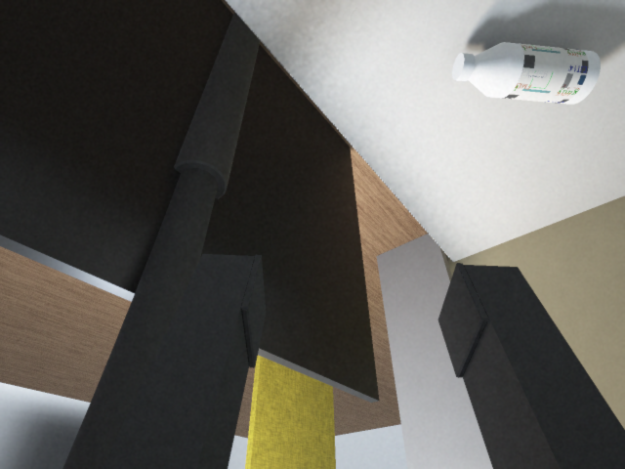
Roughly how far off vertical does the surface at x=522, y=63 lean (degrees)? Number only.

50

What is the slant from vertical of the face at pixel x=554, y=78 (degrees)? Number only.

73

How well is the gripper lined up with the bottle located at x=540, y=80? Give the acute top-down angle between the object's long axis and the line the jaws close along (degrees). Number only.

5

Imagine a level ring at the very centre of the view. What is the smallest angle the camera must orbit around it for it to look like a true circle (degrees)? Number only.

50

